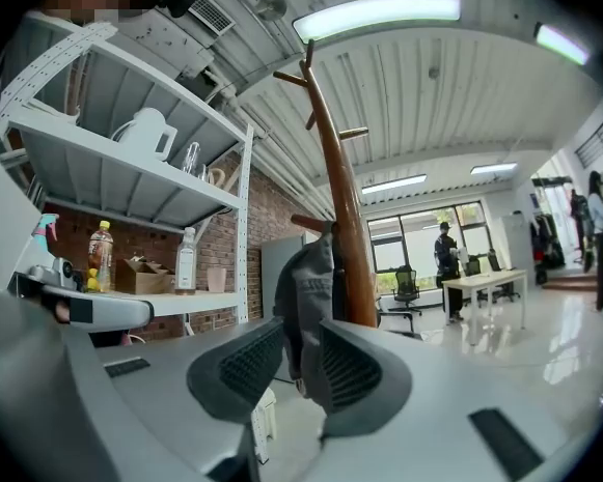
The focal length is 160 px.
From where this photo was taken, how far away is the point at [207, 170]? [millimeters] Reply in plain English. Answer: In this image, the depth of the point at [207, 170] is roughly 694 millimeters.
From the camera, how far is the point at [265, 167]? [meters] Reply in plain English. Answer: In camera coordinates, the point at [265, 167] has a depth of 1.887 meters.
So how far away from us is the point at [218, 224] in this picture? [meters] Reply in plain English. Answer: The point at [218, 224] has a depth from the camera of 1.303 meters.
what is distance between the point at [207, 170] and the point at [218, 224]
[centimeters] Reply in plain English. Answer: The distance from the point at [207, 170] to the point at [218, 224] is 69.7 centimeters.
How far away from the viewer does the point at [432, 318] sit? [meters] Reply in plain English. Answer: Seen from the camera, the point at [432, 318] lies at a depth of 2.313 meters.
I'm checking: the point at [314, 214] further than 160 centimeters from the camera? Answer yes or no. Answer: Yes.
